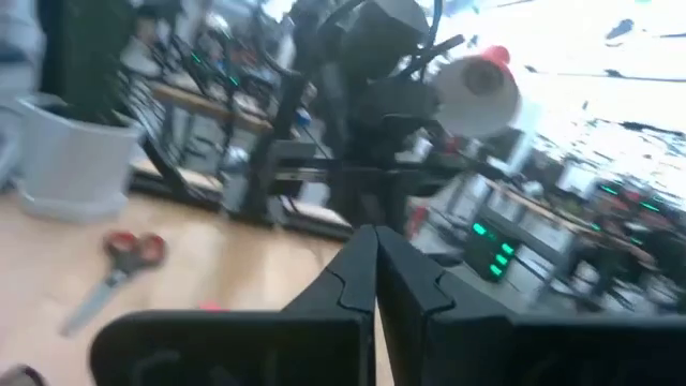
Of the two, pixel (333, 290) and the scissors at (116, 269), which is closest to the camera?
pixel (333, 290)
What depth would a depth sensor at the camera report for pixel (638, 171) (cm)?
around 359.6 centimeters
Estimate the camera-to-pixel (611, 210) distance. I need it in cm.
around 340.9 centimeters
